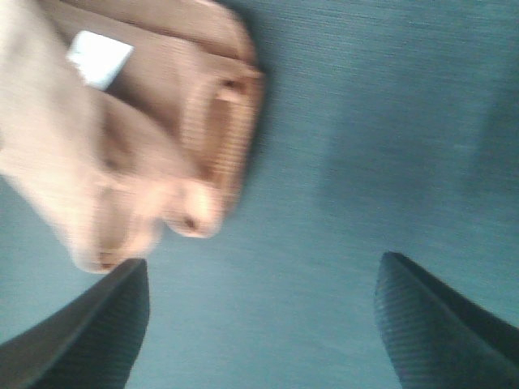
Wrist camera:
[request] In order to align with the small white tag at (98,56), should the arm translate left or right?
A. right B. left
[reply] B
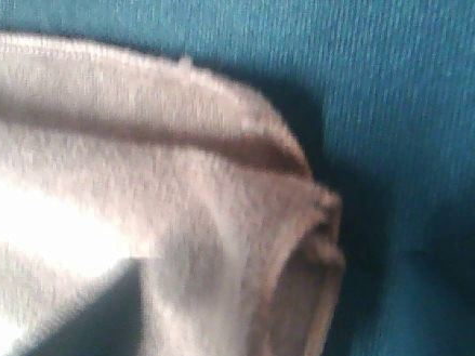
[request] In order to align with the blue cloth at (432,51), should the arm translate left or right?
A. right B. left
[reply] A
